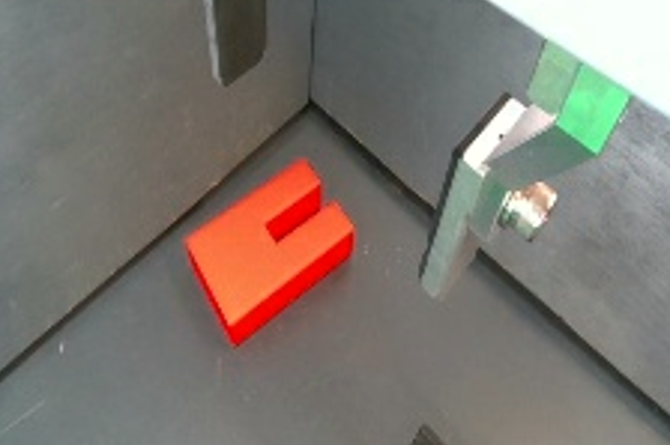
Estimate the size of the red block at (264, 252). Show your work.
Physical size ≈ 10.0 cm
Edges: (206, 295), (332, 204)
Size in pixels = √((332 − 206)² + (295 − 204)²) = 155 px
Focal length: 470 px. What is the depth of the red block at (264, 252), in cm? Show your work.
Distance from the camera = focal length × physical size ÷ size in pixels = 470 × 10.0 ÷ 155 = 30.3 cm
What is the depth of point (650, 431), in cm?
28.5
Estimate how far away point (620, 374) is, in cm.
30.2
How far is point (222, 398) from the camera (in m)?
0.30
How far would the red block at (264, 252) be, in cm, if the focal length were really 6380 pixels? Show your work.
Distance from the camera = focal length × physical size ÷ size in pixels = 6380 × 10.0 ÷ 155 = 411.6 cm
